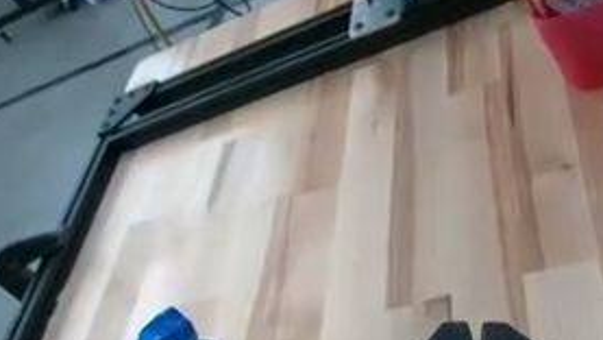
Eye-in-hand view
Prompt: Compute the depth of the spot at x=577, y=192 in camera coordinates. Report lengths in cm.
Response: 39.8 cm.

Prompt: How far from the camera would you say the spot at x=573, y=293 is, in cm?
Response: 35.2 cm.

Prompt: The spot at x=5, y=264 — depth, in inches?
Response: 26.1 in.

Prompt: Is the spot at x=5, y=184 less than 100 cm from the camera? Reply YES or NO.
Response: NO.

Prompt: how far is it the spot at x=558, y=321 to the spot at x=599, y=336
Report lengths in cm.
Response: 2.4 cm.

